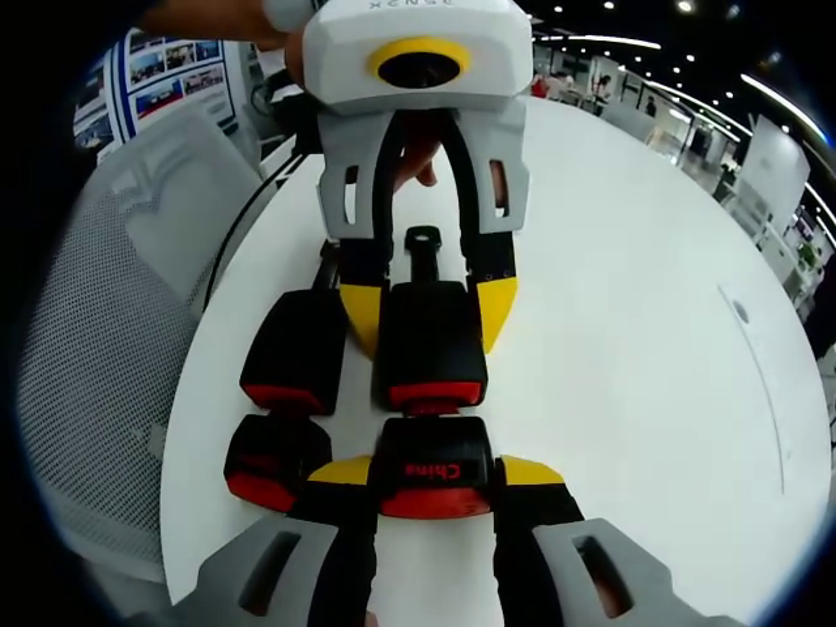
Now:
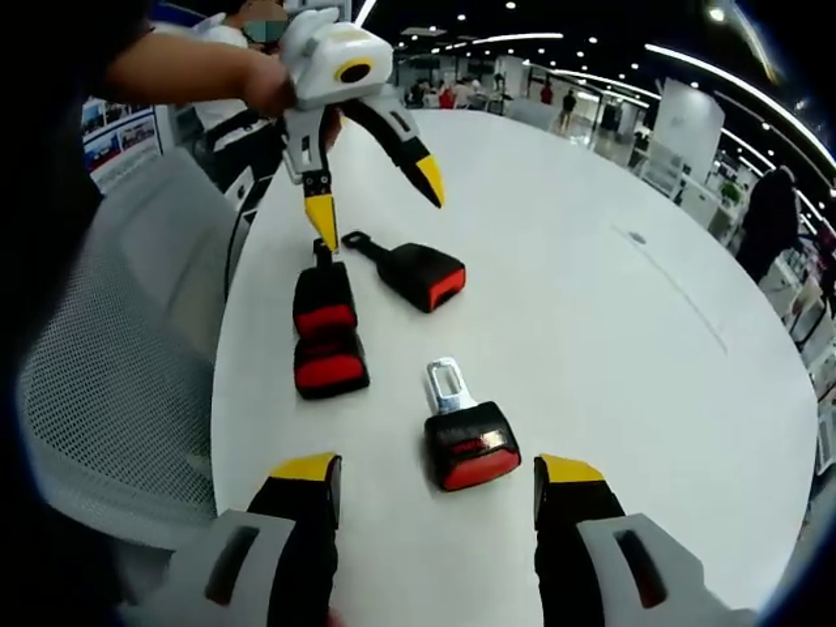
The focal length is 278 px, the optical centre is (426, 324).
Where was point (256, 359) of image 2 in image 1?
[210, 409]
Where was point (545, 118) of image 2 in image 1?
[640, 127]
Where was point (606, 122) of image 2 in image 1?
[695, 146]
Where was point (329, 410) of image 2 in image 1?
hidden
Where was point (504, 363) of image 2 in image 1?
hidden
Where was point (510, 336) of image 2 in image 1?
hidden
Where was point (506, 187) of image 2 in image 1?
[600, 205]
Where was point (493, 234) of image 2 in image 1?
[576, 280]
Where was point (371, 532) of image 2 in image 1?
out of view
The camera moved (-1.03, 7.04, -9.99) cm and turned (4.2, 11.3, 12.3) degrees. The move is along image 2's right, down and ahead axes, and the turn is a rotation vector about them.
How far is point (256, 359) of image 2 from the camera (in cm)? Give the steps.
In image 1: (210, 409)
Lens distortion: too large to triangulate
Depth by eye: about 20.5 cm
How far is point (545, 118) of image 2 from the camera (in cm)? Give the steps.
In image 1: (640, 127)
Lens distortion: too large to triangulate
Depth by eye: about 116.3 cm
